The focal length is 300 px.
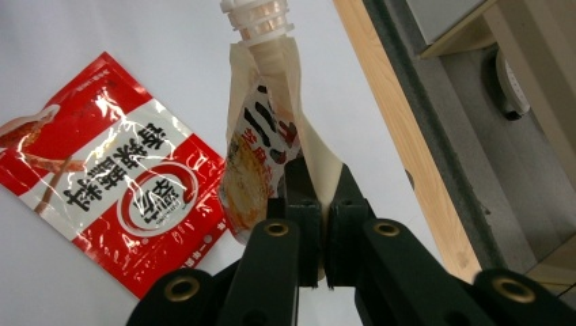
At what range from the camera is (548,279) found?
1235 millimetres

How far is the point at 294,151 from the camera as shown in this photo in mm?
105

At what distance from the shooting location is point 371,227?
0.072 meters

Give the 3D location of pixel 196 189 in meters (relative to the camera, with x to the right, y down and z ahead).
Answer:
(-0.098, 0.029, 0.319)

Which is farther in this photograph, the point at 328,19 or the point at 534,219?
the point at 534,219

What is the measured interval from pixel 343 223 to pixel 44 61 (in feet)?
1.211

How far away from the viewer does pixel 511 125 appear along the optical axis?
5.231 feet

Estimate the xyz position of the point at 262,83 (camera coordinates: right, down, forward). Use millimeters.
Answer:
(-8, -26, 98)

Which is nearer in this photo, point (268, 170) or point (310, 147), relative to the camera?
point (310, 147)

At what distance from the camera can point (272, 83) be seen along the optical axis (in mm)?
91

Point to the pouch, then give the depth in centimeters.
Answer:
[262, 159], 13.5 centimeters

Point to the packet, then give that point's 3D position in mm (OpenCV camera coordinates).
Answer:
(116, 181), at (-170, 19, 291)

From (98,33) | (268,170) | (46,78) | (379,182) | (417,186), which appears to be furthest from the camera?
(417,186)

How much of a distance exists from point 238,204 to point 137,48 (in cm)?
27.1

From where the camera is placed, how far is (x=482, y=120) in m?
1.519

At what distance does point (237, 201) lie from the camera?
0.589 feet

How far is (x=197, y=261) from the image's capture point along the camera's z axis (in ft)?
0.957

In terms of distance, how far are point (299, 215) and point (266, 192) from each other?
7.1cm

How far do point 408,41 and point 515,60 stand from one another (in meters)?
0.481
